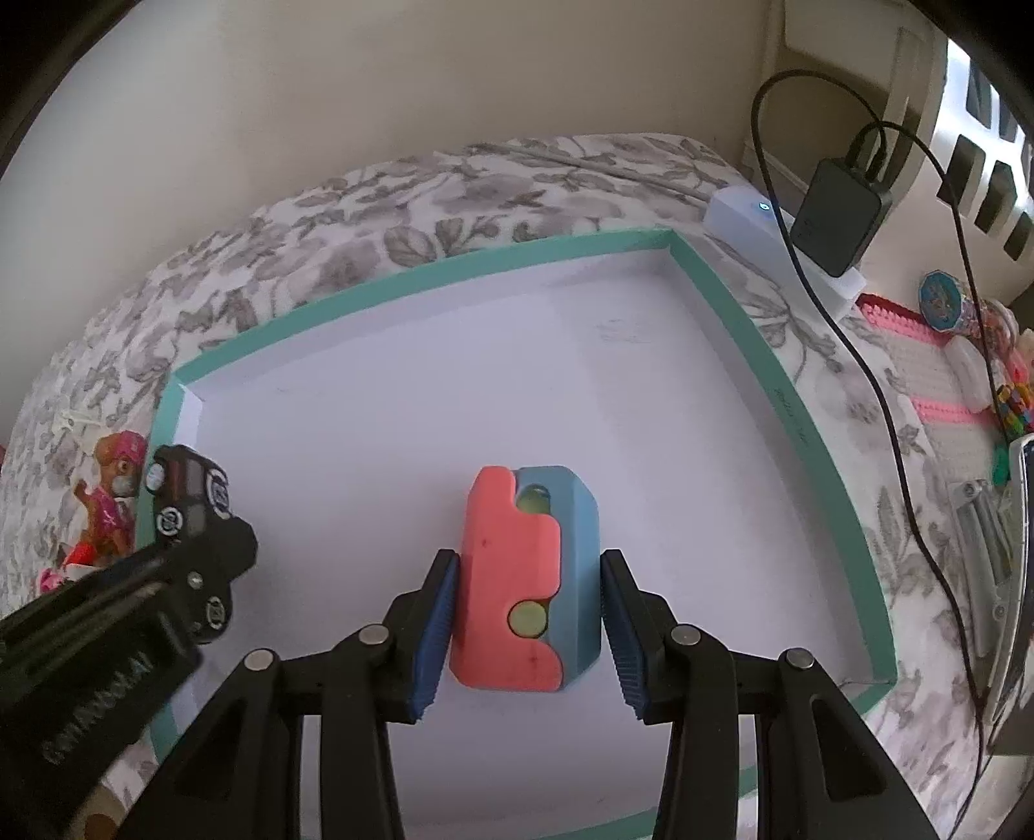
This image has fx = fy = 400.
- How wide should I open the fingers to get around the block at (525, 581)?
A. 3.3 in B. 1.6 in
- B. 1.6 in
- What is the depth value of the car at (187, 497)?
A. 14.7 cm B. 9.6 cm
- B. 9.6 cm
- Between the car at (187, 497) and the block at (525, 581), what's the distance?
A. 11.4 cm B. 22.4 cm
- A. 11.4 cm
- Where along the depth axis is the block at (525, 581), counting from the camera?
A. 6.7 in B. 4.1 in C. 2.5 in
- B. 4.1 in
